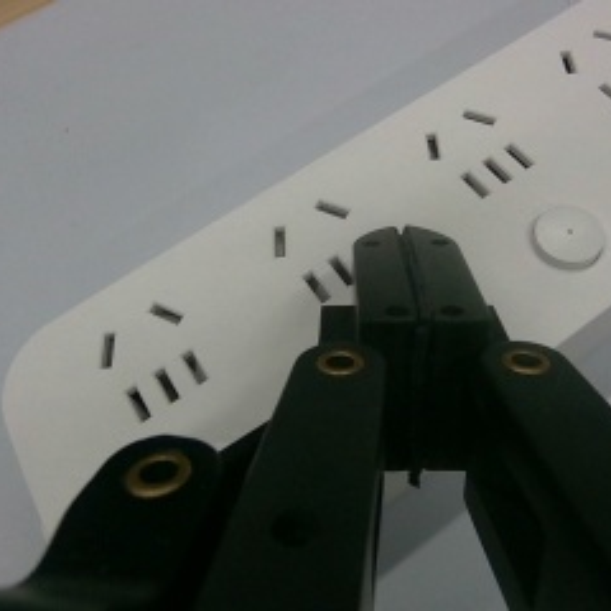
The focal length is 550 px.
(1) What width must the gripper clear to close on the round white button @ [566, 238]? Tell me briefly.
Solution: About 15 millimeters.
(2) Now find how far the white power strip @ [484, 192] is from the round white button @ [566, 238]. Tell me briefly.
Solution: Around 21 millimeters.
